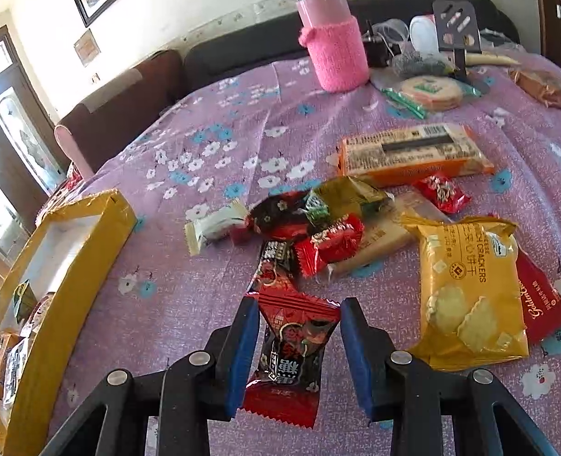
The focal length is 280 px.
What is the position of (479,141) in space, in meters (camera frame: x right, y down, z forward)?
(0.173, -0.078, 0.194)

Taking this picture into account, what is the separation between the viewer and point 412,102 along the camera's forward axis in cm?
26.4

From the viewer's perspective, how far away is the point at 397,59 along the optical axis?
1.058 ft

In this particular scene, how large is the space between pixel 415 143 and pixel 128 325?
0.270 meters

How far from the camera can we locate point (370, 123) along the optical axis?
0.264 meters

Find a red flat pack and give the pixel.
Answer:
(543, 307)

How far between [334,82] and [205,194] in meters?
0.237

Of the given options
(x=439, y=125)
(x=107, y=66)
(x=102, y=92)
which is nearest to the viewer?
(x=439, y=125)

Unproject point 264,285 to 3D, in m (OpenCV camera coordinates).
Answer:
(-0.010, 0.034, 0.164)

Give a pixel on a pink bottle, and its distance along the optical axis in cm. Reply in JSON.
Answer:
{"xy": [330, 48], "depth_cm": 31.4}

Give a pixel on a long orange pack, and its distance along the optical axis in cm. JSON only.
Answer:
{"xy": [414, 151], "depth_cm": 19.2}

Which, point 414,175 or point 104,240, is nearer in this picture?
point 414,175

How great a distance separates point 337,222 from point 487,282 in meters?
0.091

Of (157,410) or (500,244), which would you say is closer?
(157,410)

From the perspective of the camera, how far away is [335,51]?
316 millimetres

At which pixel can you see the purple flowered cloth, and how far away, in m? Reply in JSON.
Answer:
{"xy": [208, 307], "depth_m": 0.180}

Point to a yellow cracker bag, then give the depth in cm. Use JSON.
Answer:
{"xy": [468, 284], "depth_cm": 10.1}

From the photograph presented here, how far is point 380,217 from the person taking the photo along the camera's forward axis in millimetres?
169

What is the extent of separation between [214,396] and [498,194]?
206 millimetres

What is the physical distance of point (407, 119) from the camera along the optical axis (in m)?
0.250

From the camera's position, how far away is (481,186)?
16.6cm

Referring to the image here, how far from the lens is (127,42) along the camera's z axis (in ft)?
5.274
